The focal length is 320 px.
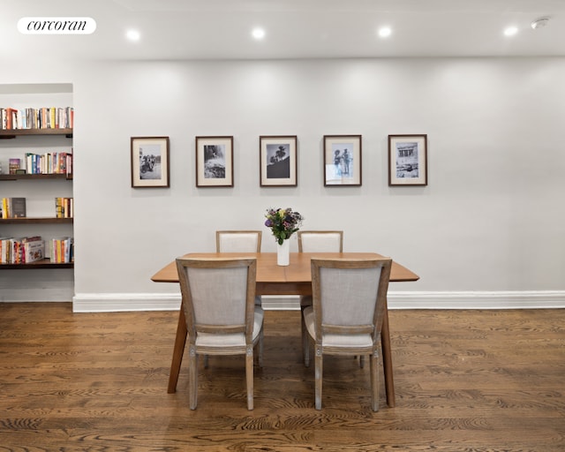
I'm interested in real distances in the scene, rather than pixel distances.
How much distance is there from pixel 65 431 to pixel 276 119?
3.30 m

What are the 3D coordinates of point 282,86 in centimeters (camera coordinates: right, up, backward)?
(-1, 163, -375)

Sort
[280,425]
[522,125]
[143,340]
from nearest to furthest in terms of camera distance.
1. [280,425]
2. [143,340]
3. [522,125]

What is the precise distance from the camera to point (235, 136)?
12.4ft

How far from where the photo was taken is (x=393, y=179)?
3748 millimetres

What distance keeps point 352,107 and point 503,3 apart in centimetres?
156

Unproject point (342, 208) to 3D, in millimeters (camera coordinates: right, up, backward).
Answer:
(718, 204, -3793)

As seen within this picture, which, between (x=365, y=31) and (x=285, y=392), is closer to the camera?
(x=285, y=392)

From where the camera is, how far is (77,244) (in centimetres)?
378

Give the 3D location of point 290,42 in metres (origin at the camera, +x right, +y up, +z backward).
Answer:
(0.08, 1.92, -3.35)

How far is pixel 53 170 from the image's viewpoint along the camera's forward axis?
386cm

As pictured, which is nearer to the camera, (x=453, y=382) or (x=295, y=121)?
(x=453, y=382)

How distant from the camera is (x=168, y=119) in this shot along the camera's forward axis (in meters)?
3.76

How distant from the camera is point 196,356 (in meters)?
1.91

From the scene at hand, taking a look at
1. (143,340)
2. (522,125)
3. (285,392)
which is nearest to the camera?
(285,392)

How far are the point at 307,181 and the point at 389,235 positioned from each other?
117 centimetres

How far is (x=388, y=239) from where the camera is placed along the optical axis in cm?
380

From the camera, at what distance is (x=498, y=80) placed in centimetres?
373

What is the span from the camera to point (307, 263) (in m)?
2.46

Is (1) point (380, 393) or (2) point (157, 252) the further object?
(2) point (157, 252)

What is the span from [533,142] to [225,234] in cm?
370

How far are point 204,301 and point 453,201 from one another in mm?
3213

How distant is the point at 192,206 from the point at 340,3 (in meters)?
2.52
